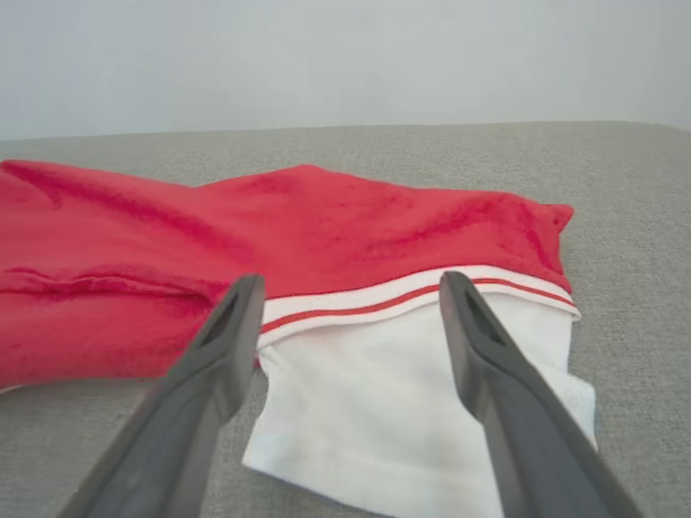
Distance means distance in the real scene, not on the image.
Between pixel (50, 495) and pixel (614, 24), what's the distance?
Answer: approximately 70.6 cm
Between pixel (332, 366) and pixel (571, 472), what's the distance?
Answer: approximately 12.3 cm
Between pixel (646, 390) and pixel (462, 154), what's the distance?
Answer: approximately 23.7 cm
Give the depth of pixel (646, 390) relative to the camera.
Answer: approximately 17.6 cm
